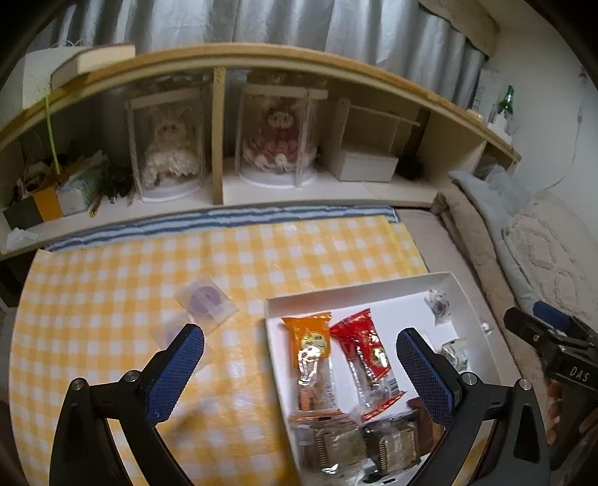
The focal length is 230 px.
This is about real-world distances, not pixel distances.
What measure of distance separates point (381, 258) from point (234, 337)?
0.860 feet

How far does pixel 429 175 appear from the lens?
26.56 inches

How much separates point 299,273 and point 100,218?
388 mm

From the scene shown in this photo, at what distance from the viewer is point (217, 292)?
28.8cm

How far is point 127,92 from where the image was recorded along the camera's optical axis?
24.8 cm

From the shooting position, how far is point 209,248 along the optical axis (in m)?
0.330

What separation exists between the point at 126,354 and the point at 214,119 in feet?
1.078

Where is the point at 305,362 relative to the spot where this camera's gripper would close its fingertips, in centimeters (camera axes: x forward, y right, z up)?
(11.6, 0.5, -7.7)

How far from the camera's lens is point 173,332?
0.806 ft

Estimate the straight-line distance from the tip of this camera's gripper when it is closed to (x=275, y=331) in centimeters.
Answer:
16.1

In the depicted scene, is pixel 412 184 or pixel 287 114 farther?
pixel 412 184

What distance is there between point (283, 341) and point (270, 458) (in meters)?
0.142

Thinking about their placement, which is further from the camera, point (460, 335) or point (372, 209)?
point (372, 209)

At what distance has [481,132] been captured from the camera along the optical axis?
416 millimetres

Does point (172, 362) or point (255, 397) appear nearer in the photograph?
point (172, 362)

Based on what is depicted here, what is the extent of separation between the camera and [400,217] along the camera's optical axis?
0.517m

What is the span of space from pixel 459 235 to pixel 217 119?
1.842ft

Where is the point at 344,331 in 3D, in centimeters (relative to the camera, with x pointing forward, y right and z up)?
(28.3, 5.2, -8.9)

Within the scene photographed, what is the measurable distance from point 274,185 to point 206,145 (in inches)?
6.19

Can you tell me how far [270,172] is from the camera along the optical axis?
45.8cm

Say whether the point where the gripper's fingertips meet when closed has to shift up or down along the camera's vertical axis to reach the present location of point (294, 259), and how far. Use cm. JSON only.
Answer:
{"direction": "up", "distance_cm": 3.4}

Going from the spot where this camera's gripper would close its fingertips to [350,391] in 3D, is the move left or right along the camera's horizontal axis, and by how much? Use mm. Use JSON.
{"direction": "right", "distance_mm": 58}

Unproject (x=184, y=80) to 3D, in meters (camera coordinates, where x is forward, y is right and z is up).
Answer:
(0.273, -0.189, 0.288)

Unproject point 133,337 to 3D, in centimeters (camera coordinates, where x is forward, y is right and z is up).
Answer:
(22.7, -20.1, -9.4)

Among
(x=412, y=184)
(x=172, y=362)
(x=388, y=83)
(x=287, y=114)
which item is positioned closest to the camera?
(x=172, y=362)

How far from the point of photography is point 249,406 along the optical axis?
21.9cm

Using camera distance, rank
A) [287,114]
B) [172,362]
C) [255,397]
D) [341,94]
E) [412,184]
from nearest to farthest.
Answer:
[172,362] < [255,397] < [287,114] < [341,94] < [412,184]
